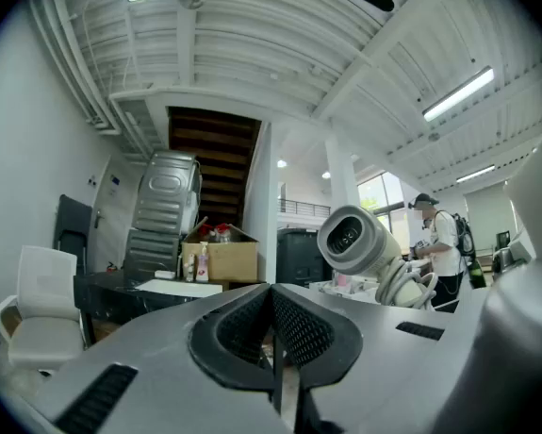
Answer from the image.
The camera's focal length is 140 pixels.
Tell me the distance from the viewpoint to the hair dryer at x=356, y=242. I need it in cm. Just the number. 11.4
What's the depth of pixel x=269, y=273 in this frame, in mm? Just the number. 1269
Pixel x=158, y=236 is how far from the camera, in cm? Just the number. 104.6
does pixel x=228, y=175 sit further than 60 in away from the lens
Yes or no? yes
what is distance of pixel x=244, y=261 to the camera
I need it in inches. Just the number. 39.5
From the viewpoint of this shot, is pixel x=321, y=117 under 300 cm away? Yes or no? yes
